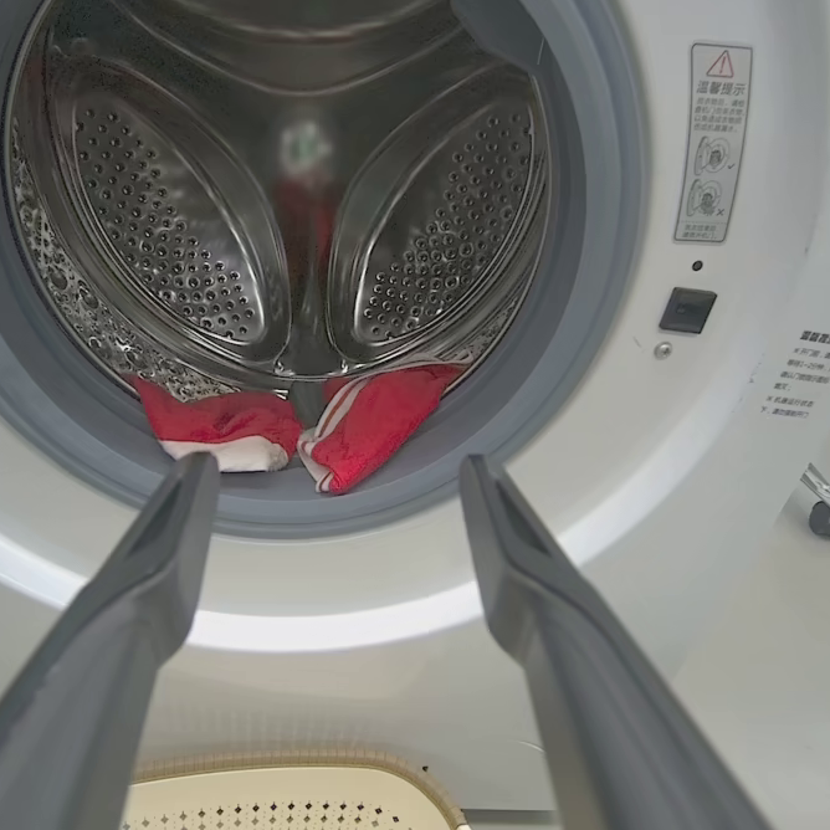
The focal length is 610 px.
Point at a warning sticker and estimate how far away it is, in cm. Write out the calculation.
Position in the image: (722, 63)
Edge pixels: (705, 241), (723, 46)
Size in pixels = √((723 − 705)² + (241 − 46)²) = 196 px
True size ≈ 7.6 cm
Depth = focal length × true size / size in pixels = 610 × 7.6 / 196 = 23.7 cm
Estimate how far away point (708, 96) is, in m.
0.235
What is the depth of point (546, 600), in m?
0.072
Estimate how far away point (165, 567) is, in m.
0.080
